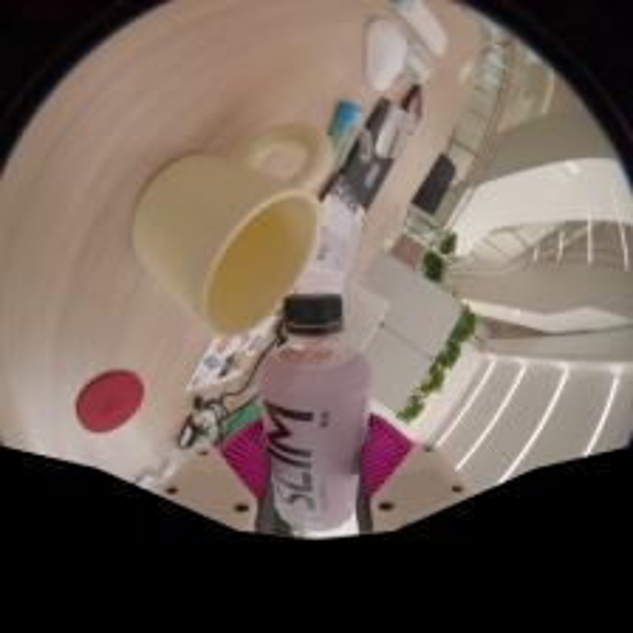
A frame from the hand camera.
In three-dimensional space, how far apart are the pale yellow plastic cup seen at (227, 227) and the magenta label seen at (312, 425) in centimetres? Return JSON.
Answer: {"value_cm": 8.8}
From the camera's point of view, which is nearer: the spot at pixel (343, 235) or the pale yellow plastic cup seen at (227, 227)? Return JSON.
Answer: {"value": "pale yellow plastic cup seen at (227, 227)"}
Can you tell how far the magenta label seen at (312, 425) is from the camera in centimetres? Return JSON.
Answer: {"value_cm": 9.3}
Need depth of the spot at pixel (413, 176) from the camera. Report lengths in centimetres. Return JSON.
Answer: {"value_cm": 65.8}
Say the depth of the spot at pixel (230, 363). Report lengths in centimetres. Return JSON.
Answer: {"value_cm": 36.9}
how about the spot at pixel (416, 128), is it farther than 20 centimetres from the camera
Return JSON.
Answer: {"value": true}
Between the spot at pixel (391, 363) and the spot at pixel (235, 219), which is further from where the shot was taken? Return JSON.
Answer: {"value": "spot at pixel (391, 363)"}
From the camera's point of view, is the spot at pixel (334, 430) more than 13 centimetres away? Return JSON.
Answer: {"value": false}
